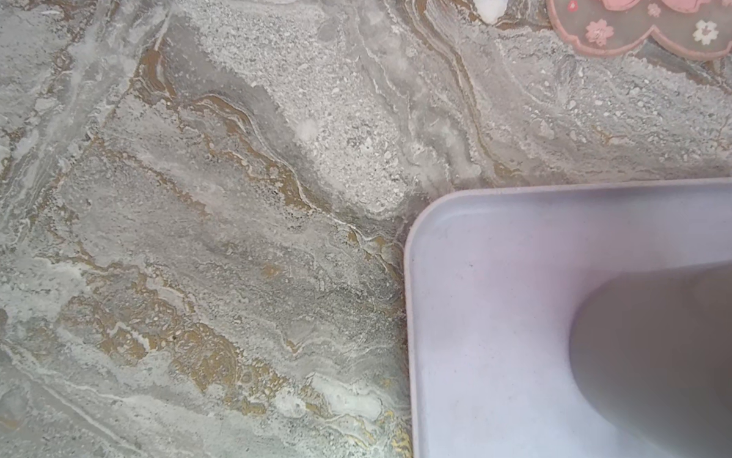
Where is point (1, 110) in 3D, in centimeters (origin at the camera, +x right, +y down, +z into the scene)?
(-19.9, -6.0, 24.4)

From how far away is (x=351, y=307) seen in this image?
219 mm

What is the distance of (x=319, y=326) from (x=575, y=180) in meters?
0.160

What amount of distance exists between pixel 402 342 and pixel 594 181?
0.136 meters

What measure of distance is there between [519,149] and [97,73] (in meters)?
0.239

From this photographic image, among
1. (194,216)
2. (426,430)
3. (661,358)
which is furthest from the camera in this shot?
(194,216)

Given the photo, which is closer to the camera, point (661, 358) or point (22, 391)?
point (661, 358)

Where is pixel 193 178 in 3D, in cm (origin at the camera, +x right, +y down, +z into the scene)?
(-9.3, -2.5, 23.4)

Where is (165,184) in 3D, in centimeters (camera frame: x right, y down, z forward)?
(-10.8, -2.2, 23.4)

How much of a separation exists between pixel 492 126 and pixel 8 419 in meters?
0.293

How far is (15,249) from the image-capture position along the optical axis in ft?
0.757

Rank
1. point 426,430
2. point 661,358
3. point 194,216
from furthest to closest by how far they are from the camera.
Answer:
point 194,216, point 426,430, point 661,358

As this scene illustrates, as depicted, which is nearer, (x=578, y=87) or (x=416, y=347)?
(x=416, y=347)

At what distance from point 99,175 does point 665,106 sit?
320mm

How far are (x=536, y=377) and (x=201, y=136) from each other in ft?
0.716

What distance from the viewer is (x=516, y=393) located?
0.675 feet

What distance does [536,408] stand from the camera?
0.204 metres

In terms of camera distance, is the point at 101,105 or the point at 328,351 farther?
the point at 101,105

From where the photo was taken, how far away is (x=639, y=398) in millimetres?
150

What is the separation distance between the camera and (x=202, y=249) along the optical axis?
0.227 m

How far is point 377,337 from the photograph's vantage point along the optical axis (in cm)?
21.6

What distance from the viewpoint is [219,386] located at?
21.5 cm

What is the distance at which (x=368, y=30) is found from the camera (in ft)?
0.803
